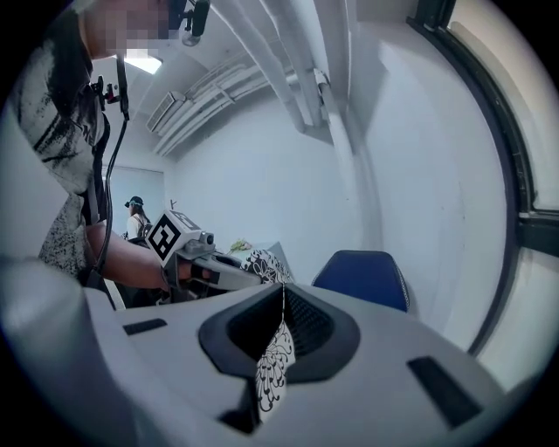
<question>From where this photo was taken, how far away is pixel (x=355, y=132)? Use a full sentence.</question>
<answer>The scene depth at pixel (x=355, y=132) is 1.05 m.</answer>
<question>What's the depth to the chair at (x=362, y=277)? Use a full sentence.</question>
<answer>The z-distance from the camera to the chair at (x=362, y=277) is 0.54 m.</answer>
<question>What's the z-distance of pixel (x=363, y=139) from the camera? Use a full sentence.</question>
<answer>The image puts pixel (x=363, y=139) at a depth of 0.92 m.</answer>
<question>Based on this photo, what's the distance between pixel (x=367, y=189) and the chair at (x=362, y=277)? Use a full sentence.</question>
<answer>The distance separating pixel (x=367, y=189) and the chair at (x=362, y=277) is roughly 0.97 m.</answer>
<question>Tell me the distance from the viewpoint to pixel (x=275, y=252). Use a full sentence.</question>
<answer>Measured from the camera, pixel (x=275, y=252) is 1.57 m away.</answer>
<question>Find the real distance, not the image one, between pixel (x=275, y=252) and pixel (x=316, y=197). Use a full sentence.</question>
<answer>A string stretched from pixel (x=275, y=252) to pixel (x=316, y=197) would measure 0.83 m.</answer>
